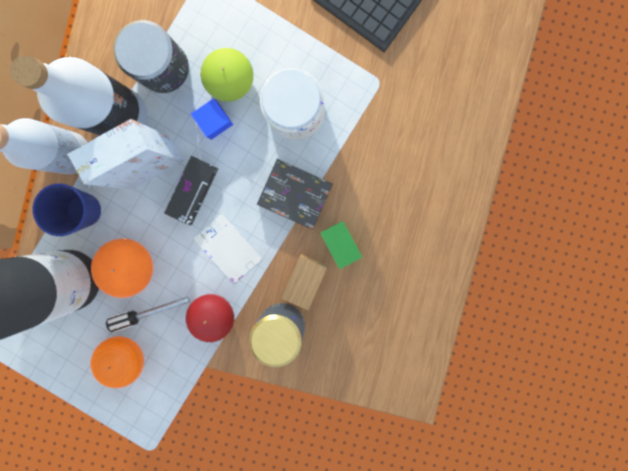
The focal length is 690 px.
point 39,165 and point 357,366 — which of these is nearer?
point 39,165

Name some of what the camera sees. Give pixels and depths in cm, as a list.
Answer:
- can [150,57]: 87.6 cm
- box [190,190]: 96.7 cm
- screwdriver [134,317]: 98.0 cm

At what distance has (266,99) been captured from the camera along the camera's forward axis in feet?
2.85

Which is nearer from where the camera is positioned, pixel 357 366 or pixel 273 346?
pixel 273 346

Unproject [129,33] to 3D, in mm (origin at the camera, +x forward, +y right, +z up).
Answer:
(876, -230, 252)

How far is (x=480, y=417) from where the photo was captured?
1.64 meters

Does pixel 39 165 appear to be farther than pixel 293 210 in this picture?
No

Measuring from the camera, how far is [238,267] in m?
0.99

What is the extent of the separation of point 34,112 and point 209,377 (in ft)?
2.38

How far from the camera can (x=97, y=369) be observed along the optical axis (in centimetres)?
94.1

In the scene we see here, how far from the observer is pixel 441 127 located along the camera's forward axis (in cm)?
97.8

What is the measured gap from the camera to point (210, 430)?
165.8 cm

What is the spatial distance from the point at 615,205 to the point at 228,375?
3.276 ft

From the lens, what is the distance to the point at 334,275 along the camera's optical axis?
99.0 cm

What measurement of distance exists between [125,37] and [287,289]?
381mm

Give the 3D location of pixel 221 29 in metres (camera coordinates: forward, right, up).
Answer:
(0.982, -0.130, 0.289)

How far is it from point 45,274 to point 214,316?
22.0 cm

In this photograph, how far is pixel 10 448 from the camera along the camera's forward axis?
5.488 feet
